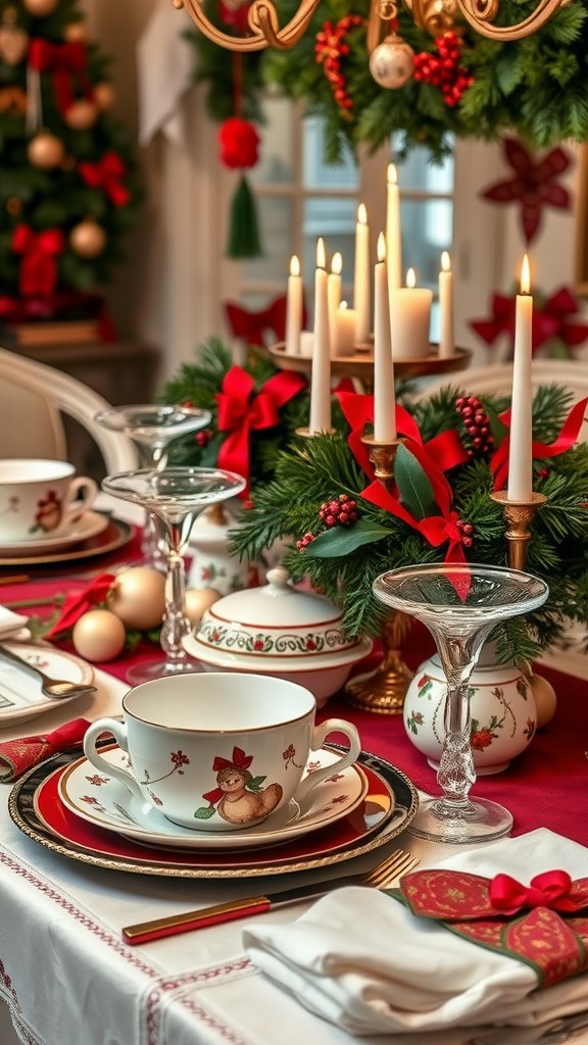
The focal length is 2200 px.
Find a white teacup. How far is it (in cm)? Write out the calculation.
Position in the image: (219, 747)
Edges: (84, 747), (360, 745)
Size in the image = sqrt((360 - 84)**2 + (747 - 745)**2) = 276 px
Real size ~ 15.8 cm
Distance from the camera = focal length * real size / size in the image = 2200 * 15.8 / 276 = 125.9 cm
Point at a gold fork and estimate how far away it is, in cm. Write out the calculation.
Position in the image: (267, 900)
Edges: (124, 938), (419, 862)
Size in the image = sqrt((419 - 124)**2 + (938 - 862)**2) = 305 px
Real size ~ 16.7 cm
Distance from the camera = focal length * real size / size in the image = 2200 * 16.7 / 305 = 120.5 cm
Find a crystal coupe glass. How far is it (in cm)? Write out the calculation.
Position in the image: (459, 651)
Edges: (459, 563), (459, 841)
Size in the image = 841 - 563 = 278 px
Real size ~ 16.5 cm
Distance from the camera = focal length * real size / size in the image = 2200 * 16.5 / 278 = 130.6 cm
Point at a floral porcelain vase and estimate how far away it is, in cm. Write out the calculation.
Position in the image: (487, 711)
Edges: (404, 705), (536, 716)
Size in the image = sqrt((536 - 404)**2 + (716 - 705)**2) = 132 px
Real size ~ 8.4 cm
Distance from the camera = focal length * real size / size in the image = 2200 * 8.4 / 132 = 140.0 cm
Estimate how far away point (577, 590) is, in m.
1.448
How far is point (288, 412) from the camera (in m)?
1.751
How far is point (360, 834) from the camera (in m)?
1.263
